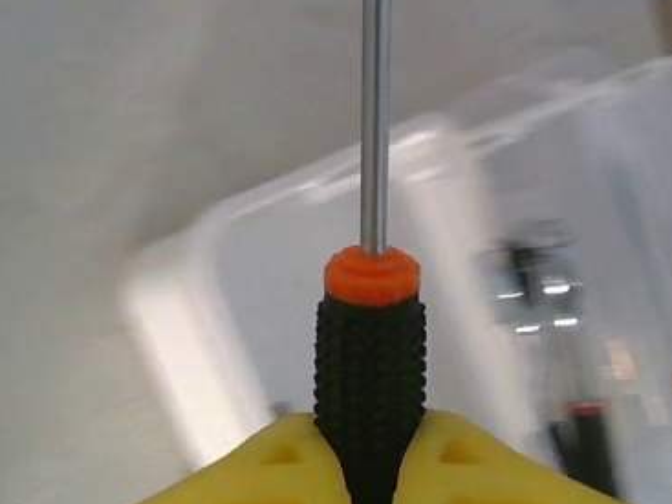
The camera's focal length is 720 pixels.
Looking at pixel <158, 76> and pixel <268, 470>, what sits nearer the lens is pixel <268, 470>.
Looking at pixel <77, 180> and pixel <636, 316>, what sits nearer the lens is pixel <77, 180>.
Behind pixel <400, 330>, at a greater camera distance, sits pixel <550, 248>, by 23 cm.
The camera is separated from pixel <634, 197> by 33 cm.
